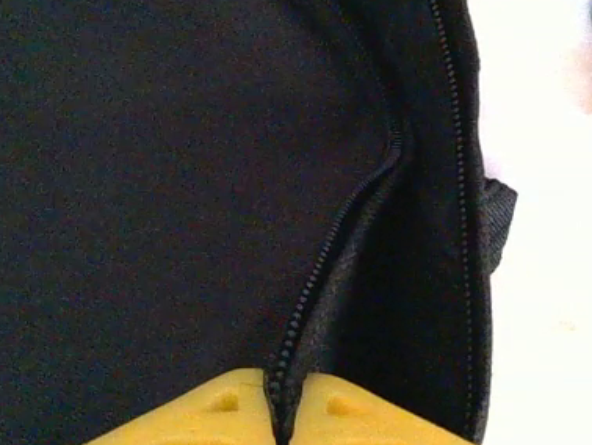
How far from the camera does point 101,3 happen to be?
201mm

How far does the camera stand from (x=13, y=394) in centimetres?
19.1

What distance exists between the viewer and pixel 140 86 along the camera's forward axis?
0.655ft

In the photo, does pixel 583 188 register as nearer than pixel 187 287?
No

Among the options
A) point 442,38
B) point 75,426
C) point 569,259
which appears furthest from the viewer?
point 569,259

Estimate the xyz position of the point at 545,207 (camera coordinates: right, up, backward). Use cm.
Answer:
(8.6, 0.5, -21.4)

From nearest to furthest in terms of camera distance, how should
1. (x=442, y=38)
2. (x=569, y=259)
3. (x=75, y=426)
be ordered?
(x=442, y=38)
(x=75, y=426)
(x=569, y=259)

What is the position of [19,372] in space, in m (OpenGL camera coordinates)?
(-0.086, -0.046, -0.192)

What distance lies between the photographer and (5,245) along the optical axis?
0.20m

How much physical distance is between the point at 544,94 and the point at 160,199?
0.14 metres

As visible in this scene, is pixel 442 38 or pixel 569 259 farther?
pixel 569 259

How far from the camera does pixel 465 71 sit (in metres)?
0.13

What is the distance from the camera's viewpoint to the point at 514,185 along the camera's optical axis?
21.5cm

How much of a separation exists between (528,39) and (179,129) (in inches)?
5.08

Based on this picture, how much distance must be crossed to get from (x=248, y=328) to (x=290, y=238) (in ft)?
0.10

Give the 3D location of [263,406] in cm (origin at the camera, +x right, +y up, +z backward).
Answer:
(-0.4, -2.4, -8.2)

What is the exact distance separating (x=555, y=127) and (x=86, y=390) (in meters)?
0.18

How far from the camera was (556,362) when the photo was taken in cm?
20.8

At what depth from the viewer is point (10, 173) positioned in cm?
19.8

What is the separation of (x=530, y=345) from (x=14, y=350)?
6.55 inches

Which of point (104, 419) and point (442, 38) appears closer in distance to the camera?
point (442, 38)

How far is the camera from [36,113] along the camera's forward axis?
0.657 ft
